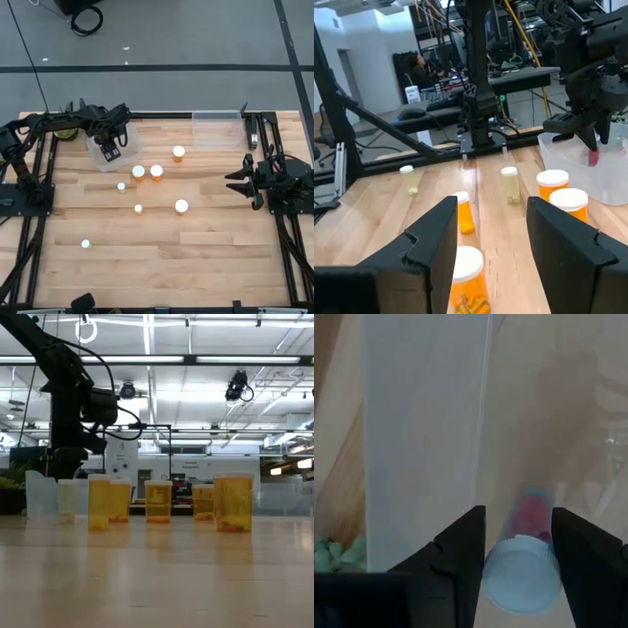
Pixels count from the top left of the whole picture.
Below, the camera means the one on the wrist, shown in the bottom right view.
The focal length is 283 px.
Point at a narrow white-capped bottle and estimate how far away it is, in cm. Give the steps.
Location: (522, 563)
Opposite edges: (487, 556), (552, 549)
Size in the image = sqrt((552 - 487)^2 + (556 - 549)^2) = 65 px
Physical size: about 2.1 cm
Depth = focal length * physical size / size in the image = 283 * 2.1 / 65 = 9.1 cm
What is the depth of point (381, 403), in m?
0.150
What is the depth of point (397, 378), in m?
0.145
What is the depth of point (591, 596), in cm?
7.2
